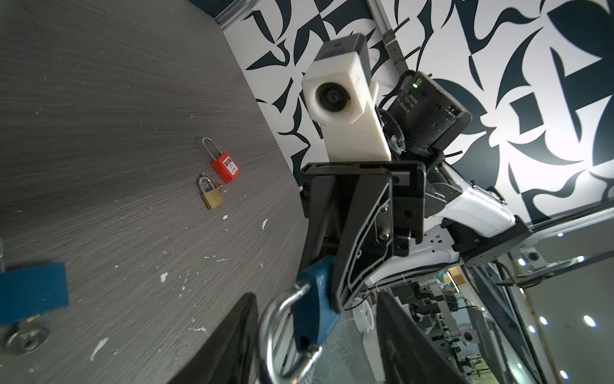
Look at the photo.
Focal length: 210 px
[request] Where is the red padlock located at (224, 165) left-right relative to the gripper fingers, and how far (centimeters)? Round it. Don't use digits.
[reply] Left by sixteen centimetres
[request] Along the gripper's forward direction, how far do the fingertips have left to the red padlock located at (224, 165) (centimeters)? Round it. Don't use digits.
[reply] Thirty-two centimetres
